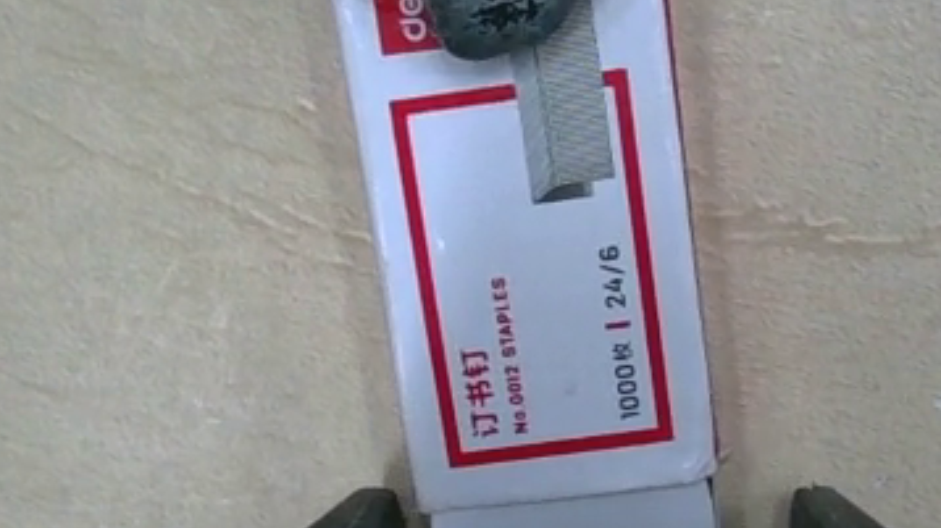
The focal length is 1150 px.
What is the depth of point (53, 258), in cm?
14.8
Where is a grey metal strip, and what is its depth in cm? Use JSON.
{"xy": [558, 137], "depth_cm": 13.0}
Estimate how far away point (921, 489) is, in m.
0.152
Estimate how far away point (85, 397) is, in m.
0.151
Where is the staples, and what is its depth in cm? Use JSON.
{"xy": [548, 269], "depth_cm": 13.5}
